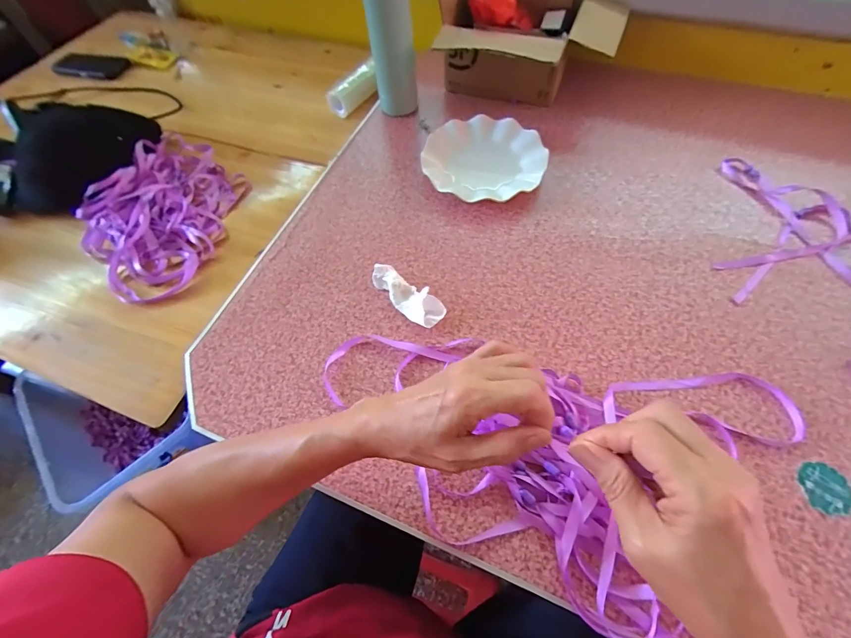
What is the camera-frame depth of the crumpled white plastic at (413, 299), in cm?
46.3
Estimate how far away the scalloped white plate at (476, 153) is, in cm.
56.7
